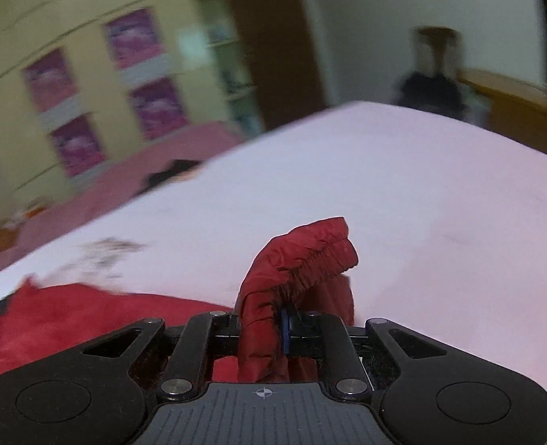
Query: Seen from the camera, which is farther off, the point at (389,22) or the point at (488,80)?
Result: the point at (389,22)
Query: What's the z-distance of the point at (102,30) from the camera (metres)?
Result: about 1.64 m
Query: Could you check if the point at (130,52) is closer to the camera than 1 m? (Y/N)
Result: N
